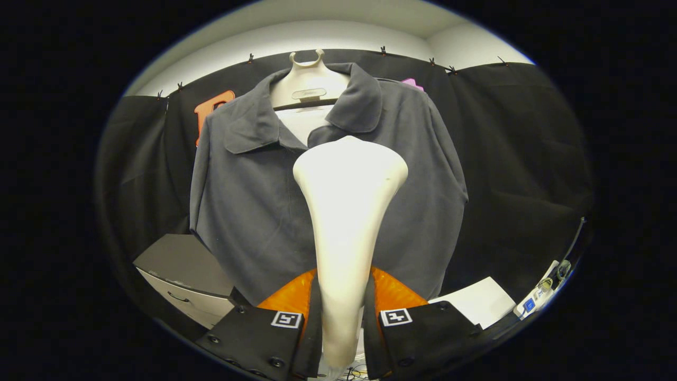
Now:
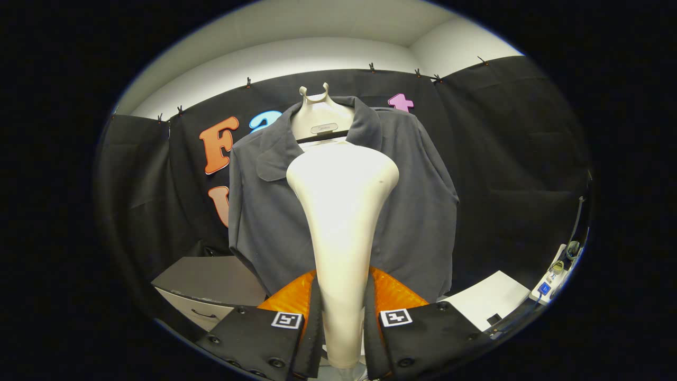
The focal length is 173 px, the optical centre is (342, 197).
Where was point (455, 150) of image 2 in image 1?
[462, 143]
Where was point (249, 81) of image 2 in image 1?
[252, 57]
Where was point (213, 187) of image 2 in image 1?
hidden
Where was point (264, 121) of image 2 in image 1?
hidden
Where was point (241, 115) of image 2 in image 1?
[239, 88]
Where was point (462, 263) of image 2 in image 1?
[455, 265]
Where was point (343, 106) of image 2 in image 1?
[338, 73]
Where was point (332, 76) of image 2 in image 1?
[339, 55]
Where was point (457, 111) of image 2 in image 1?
[469, 104]
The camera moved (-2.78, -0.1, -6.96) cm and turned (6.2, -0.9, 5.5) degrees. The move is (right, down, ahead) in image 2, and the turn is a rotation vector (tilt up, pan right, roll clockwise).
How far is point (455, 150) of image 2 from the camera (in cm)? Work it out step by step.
In image 1: (462, 143)
Lens distortion: too large to triangulate
Depth by eye ≈ 107.0 cm
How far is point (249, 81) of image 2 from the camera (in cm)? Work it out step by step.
In image 1: (252, 57)
Lens distortion: too large to triangulate
Depth by eye ≈ 83.5 cm
